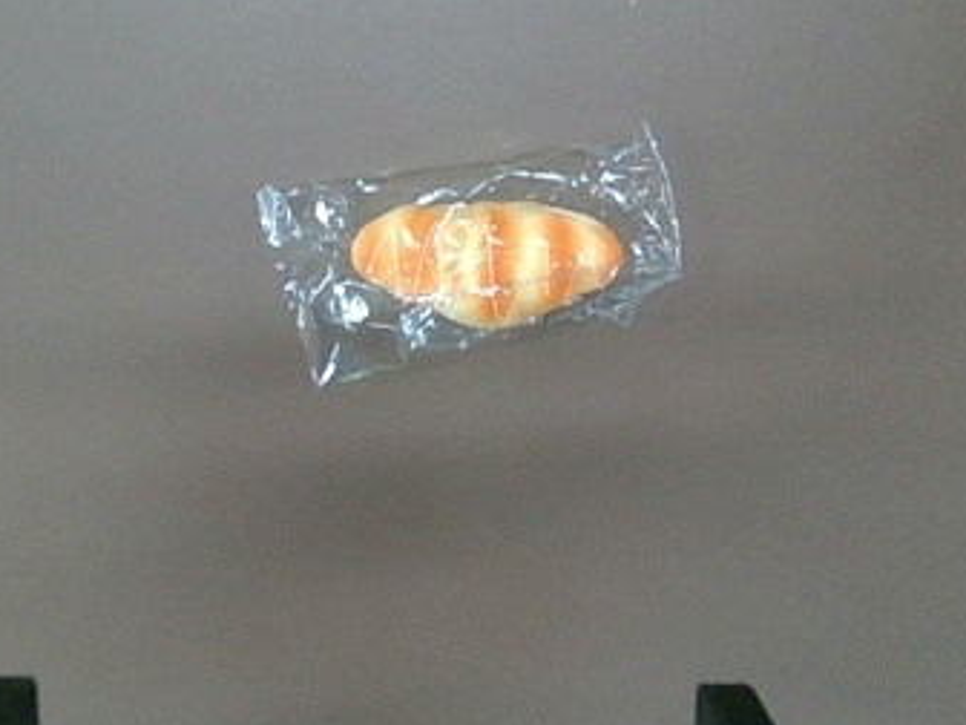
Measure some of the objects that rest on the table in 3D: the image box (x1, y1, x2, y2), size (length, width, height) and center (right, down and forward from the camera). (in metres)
plastic wrapped bread: [259, 129, 681, 386], [0.201, 0.098, 0.019], [-0.002, -0.051, 0.556] m

